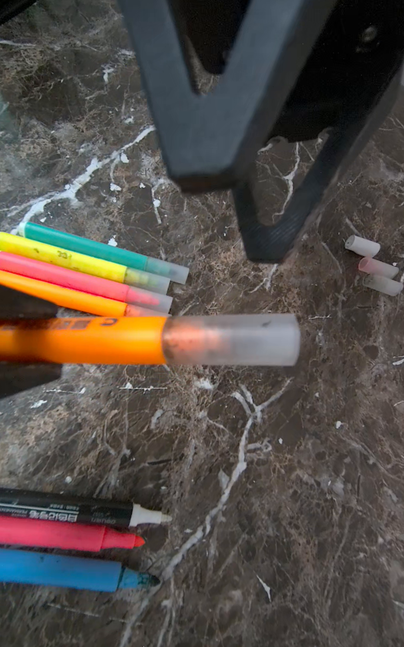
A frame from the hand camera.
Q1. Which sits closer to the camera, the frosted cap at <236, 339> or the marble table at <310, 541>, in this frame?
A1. The frosted cap

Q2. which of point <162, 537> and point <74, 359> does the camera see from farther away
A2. Point <162, 537>

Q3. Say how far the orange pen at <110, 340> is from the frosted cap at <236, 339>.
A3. 0.034 m

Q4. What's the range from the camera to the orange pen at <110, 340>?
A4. 0.078 m

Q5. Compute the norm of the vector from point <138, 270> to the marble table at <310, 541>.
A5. 0.254 m

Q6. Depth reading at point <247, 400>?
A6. 0.229 m

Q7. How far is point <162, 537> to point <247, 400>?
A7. 0.116 m

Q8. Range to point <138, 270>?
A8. 0.233 m

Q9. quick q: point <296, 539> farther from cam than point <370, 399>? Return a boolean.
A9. False

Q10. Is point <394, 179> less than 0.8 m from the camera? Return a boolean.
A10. True

